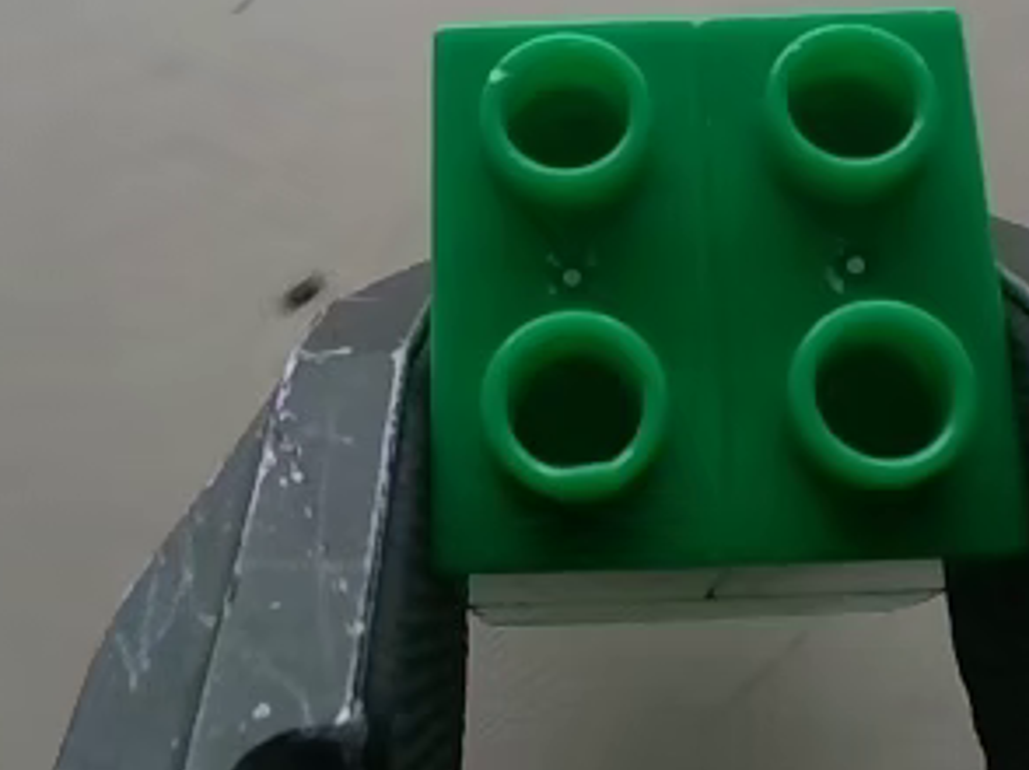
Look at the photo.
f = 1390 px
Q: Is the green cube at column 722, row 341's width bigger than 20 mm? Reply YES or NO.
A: YES
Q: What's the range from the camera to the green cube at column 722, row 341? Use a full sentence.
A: Looking through the camera, the green cube at column 722, row 341 is about 3.0 in away.
